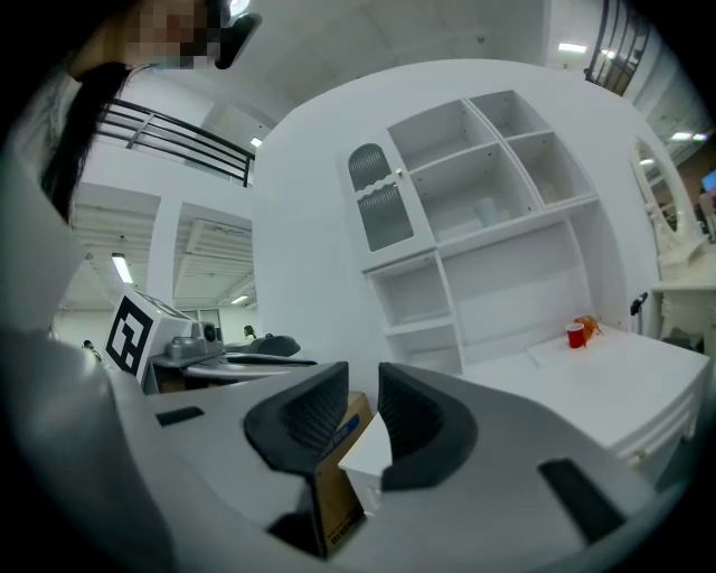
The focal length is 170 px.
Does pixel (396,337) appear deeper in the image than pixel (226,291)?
No.

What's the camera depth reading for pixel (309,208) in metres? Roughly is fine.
1.18 m.

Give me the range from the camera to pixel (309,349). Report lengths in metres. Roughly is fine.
1.14 m.

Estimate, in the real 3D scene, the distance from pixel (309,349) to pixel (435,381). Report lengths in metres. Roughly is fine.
1.22 m.

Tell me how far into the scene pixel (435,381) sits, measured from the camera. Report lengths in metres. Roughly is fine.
0.08 m.

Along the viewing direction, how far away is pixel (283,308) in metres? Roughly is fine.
1.31 m.

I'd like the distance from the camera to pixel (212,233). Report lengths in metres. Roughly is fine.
1.96 m.

